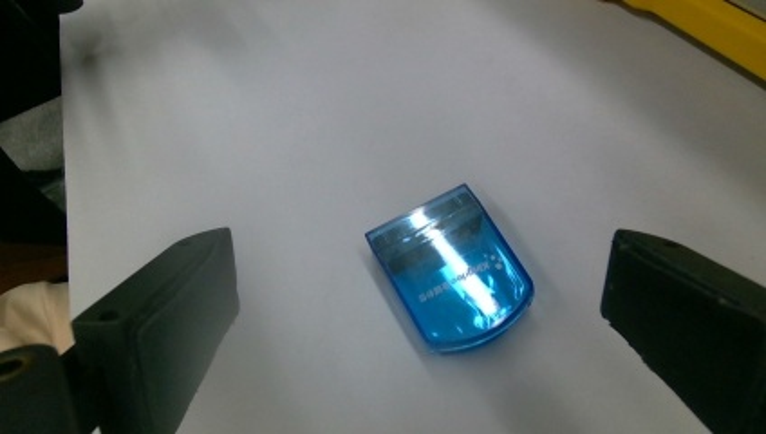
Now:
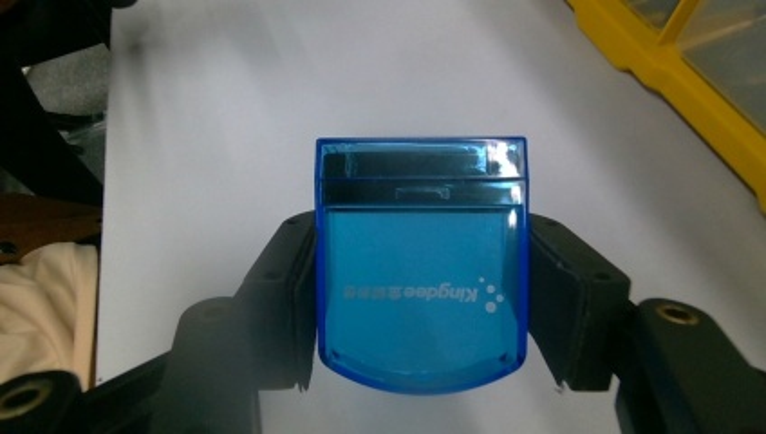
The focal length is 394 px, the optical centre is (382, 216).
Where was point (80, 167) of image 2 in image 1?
[50, 206]
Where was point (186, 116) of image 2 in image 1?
[151, 115]
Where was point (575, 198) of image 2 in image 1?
[585, 128]
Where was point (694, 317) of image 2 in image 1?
on the gripper
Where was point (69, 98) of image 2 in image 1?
[36, 155]
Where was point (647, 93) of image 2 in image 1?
[637, 17]
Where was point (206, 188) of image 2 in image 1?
[181, 183]
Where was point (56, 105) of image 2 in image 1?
[23, 163]
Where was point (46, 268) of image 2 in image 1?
[15, 312]
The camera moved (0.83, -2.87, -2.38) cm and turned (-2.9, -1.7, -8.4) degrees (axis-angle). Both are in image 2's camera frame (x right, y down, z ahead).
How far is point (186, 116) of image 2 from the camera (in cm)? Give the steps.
Same point in image 1: (151, 115)
Lens distortion: small
With the camera's turn undone = (151, 115) rotated by (2.9, 1.7, 8.4) degrees = (181, 63)
Disparity in y = 63 - 116 = -53 px
Pixels from centre = 63 - 216 = -153 px
Depth = (focal length × move down - pixels from centre × move ahead) / disparity = (394 × (-2.87) - (-153) × (-2.38)) / (-53) = (-1130.78 - 364.14) / (-53) = -1494.92 / (-53) = 28.2 cm
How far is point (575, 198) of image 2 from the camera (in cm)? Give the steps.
Same point in image 1: (585, 128)
Lens distortion: small
With the camera's turn undone = (585, 128) rotated by (2.9, 1.7, 8.4) degrees = (615, 138)
Disparity in y = 138 - 198 = -60 px
Pixels from centre = 138 - 216 = -78 px
Depth = (focal length × move down - pixels from centre × move ahead) / disparity = (394 × (-2.87) - (-78) × (-2.38)) / (-60) = (-1130.78 - 185.64) / (-60) = -1316.42 / (-60) = 21.9 cm
